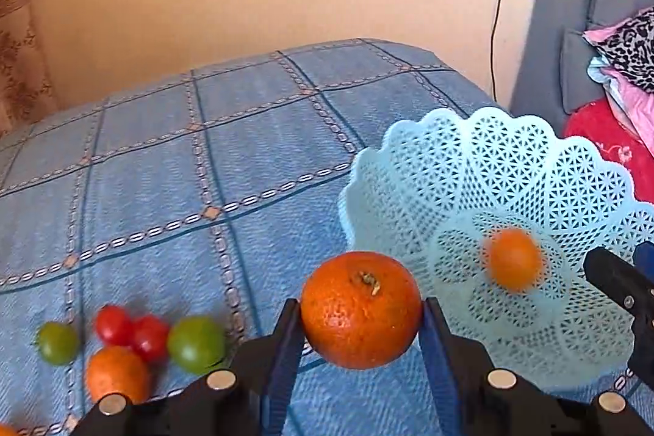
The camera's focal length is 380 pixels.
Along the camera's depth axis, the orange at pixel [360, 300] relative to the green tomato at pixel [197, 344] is closer.
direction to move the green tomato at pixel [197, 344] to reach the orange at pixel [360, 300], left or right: right
